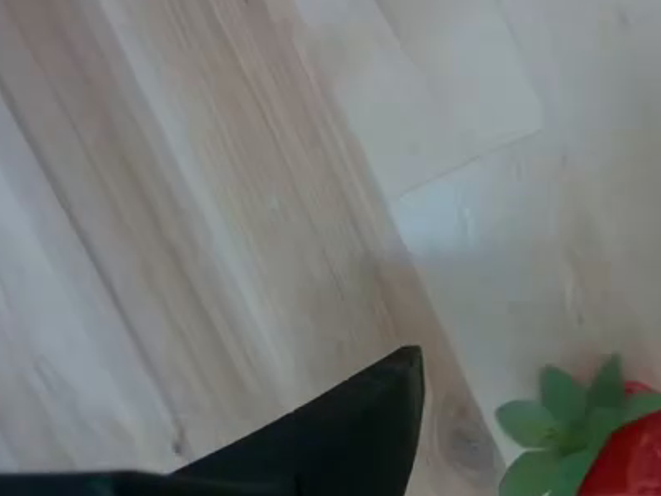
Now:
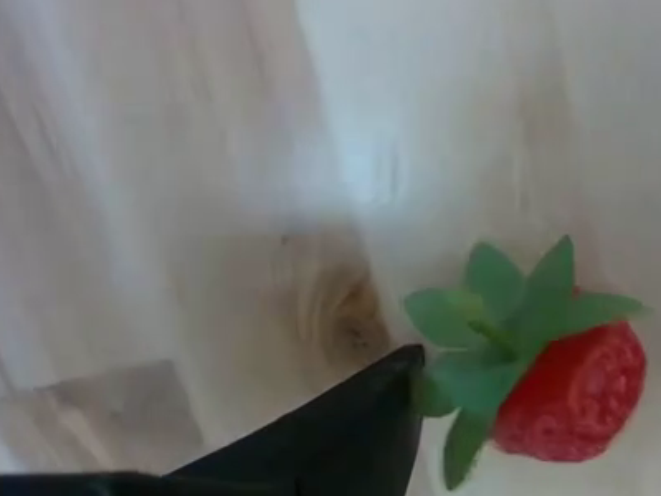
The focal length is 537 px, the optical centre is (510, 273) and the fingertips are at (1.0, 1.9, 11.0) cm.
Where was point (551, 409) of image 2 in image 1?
[619, 485]
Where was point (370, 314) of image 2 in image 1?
[476, 425]
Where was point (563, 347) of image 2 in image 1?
[623, 433]
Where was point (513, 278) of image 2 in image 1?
[575, 393]
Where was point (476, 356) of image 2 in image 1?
[552, 452]
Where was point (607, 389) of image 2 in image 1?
out of view
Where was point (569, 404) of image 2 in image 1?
[634, 479]
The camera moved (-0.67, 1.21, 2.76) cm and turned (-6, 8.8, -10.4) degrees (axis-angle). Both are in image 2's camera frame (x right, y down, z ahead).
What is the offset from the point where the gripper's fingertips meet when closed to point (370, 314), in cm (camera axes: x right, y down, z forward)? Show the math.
In image 1: (476, 425)
Lens distortion: small
Without the rotation = (476, 425) rotated by (6, -8.8, 10.4) degrees = (372, 353)
Disparity in y = 353 - 314 = 39 px
Pixels from centre = 353 - 273 = 80 px
Depth = (focal length * move down - pixels from centre * move ahead) / disparity = (537 * 1.21 - 80 * 2.76) / 39 = (649.77 - 220.8) / 39 = 428.97 / 39 = 11.0 cm
Right of the camera = (x - centre x) * depth / focal length = (370 - 510) * 11.0 / 537 = -2.9 cm
Down from the camera = (y - centre y) * depth / focal length = (314 - 273) * 11.0 / 537 = 0.8 cm
From the fingertips = (right, down, depth) - fingertips = (-2.9, 0.8, 11.0) - (1.0, 1.9, 11.0) = (-3.9, -1.1, 0.0) cm
Between the fingers? maybe
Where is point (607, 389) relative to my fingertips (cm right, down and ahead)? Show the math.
In image 1: out of view, so can't triangulate
Depth ~ 10.2 cm
Right of the camera = (x - centre x) * depth / focal length = (607 - 510) * 10.2 / 537 = 1.8 cm
Down from the camera = (y - centre y) * depth / focal length = (389 - 273) * 10.2 / 537 = 2.2 cm
From the fingertips = (right, down, depth) - fingertips = (1.8, 2.2, 10.2) - (1.0, 1.9, 11.0) = (0.8, 0.3, -0.8) cm
Between the fingers? yes
